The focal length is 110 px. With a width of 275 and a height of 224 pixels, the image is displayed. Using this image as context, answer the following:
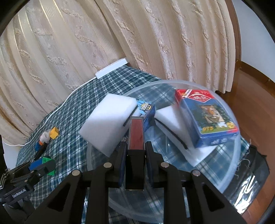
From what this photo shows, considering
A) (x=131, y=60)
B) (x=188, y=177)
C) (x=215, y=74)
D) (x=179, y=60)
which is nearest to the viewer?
(x=188, y=177)

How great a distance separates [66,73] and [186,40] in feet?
2.208

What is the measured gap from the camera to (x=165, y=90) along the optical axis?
0.709ft

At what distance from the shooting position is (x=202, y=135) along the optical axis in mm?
80

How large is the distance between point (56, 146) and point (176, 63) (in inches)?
29.84

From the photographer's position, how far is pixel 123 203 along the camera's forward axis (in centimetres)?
10.6

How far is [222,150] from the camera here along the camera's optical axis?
0.337ft

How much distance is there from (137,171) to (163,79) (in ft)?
1.848

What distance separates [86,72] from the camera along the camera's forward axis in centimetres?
47.1

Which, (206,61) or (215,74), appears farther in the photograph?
(215,74)

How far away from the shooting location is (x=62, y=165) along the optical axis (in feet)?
0.641

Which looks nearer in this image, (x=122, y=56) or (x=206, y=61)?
(x=122, y=56)

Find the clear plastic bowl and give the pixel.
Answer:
(228, 175)

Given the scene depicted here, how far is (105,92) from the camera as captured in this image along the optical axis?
0.339 m

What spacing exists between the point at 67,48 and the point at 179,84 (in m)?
0.506

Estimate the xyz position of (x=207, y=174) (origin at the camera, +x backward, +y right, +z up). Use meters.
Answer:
(-0.095, 0.090, -0.071)

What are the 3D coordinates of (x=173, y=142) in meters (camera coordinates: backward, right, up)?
(-0.128, 0.049, -0.033)

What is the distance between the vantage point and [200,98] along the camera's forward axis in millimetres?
118
